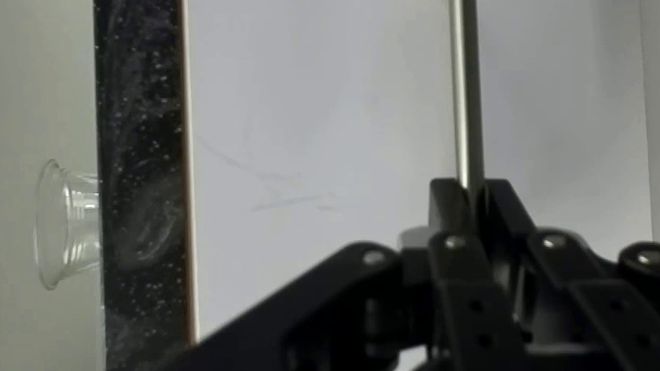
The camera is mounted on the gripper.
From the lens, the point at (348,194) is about 7.9 inches away.
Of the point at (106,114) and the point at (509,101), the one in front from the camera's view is the point at (509,101).
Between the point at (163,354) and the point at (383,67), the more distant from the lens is the point at (163,354).
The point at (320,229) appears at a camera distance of 7.8 inches.
